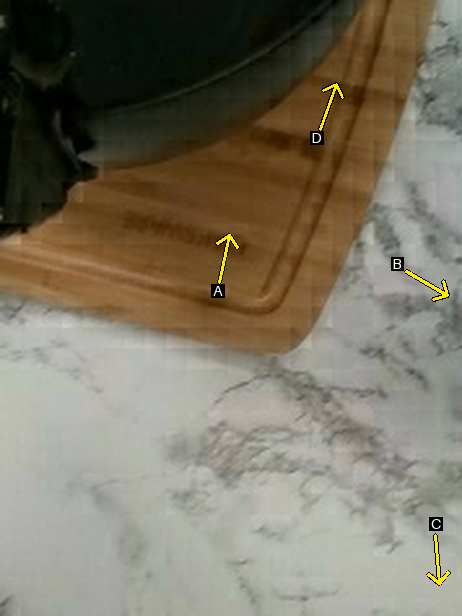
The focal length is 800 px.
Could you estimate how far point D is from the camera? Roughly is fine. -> 29 centimeters
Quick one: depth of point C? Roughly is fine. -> 34 centimeters
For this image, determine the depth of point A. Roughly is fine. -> 30 centimeters
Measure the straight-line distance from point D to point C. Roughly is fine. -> 21 centimeters
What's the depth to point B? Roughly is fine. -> 32 centimeters
